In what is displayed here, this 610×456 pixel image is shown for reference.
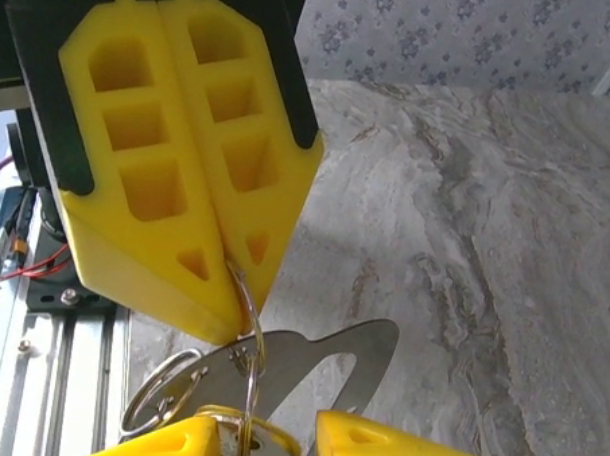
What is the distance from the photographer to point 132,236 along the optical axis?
88 mm

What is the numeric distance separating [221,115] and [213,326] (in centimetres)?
4.1

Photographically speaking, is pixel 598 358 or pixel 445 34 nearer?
pixel 598 358

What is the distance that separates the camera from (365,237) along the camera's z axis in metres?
0.523

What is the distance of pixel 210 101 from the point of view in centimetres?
9.9

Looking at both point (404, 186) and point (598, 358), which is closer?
point (598, 358)

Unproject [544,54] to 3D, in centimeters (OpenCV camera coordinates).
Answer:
(35.4, -25.8, 81.2)

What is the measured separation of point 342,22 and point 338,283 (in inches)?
15.70

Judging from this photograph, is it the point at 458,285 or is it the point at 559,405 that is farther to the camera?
the point at 458,285

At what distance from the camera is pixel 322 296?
46.4cm

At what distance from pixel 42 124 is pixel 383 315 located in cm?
40.6

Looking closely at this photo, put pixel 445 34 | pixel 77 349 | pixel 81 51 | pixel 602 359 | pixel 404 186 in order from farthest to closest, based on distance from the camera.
pixel 445 34, pixel 404 186, pixel 602 359, pixel 77 349, pixel 81 51

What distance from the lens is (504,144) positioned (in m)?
0.677

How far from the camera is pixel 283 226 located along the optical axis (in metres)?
0.099

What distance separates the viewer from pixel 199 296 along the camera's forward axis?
0.092 metres

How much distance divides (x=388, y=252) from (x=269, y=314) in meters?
0.141

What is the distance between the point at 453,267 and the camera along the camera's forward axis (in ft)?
1.700

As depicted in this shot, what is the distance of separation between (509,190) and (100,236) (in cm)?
59.5

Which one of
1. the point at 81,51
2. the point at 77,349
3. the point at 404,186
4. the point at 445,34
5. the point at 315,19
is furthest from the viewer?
the point at 445,34

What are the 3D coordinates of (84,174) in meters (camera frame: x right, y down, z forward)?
(-0.037, -0.009, 0.085)

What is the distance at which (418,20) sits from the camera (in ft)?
2.397

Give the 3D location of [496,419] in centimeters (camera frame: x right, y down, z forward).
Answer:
(14.8, 14.9, 41.7)
